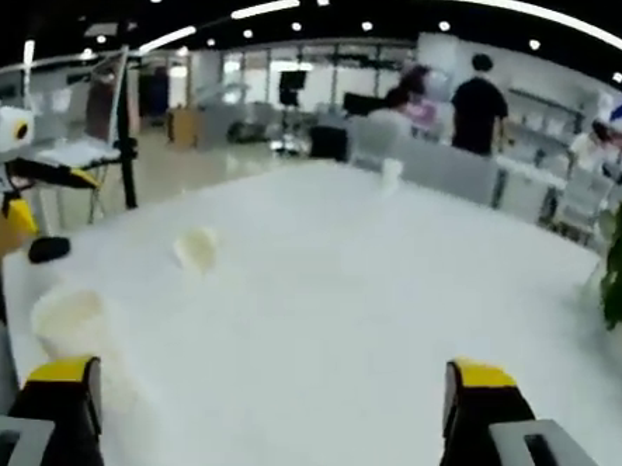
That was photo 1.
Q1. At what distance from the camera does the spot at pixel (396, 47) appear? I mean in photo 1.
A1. approximately 4.93 m

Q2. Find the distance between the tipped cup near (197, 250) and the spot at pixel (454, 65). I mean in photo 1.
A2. approximately 5.59 m

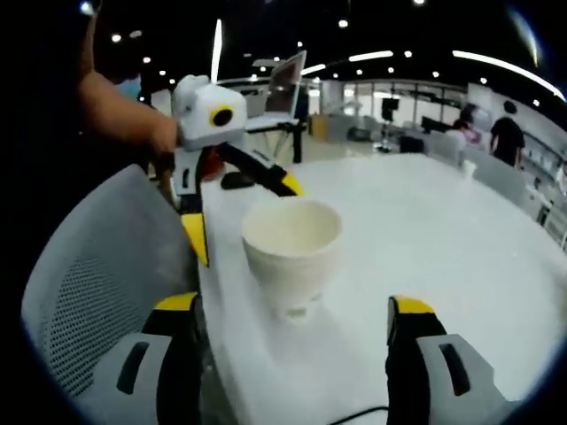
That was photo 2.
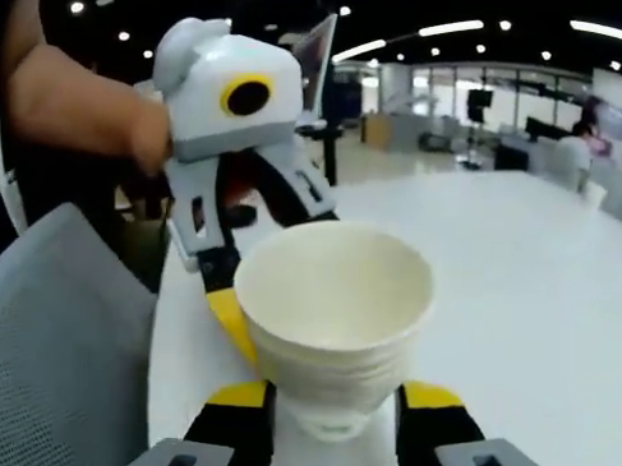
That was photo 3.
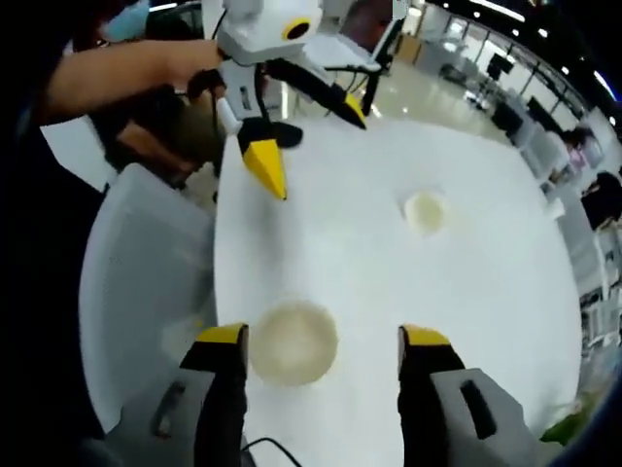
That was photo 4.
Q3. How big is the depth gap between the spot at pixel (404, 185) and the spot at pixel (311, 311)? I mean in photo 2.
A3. approximately 0.30 m

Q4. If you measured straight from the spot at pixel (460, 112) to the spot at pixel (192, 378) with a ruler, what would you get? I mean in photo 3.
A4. approximately 6.56 m

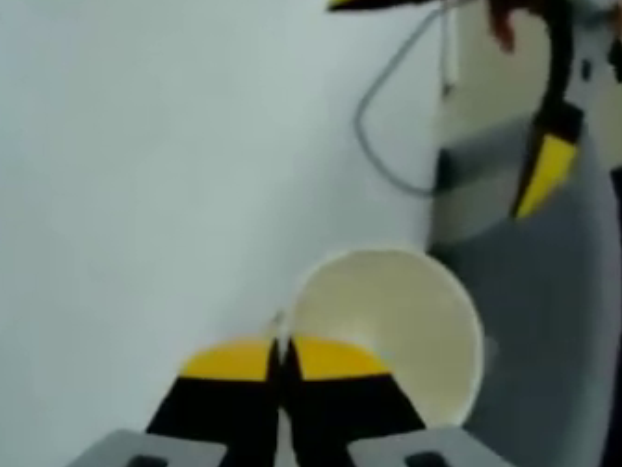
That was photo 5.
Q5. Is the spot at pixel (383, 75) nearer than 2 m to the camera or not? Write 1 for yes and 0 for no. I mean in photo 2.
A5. 0

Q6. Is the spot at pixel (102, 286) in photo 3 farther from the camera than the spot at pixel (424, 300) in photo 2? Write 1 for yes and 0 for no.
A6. 1

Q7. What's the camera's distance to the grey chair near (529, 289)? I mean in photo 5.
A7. approximately 0.34 m

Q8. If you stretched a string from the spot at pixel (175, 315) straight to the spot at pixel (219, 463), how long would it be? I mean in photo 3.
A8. approximately 0.26 m

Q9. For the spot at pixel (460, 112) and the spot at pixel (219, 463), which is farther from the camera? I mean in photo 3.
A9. the spot at pixel (460, 112)

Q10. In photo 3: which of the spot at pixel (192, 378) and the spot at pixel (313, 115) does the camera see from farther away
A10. the spot at pixel (313, 115)

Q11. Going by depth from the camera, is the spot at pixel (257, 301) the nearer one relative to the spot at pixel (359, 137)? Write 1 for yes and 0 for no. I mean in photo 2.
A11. 1

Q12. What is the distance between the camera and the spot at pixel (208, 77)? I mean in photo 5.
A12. approximately 0.38 m

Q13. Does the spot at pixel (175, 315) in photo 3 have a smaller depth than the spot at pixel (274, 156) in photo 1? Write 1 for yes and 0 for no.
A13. 1

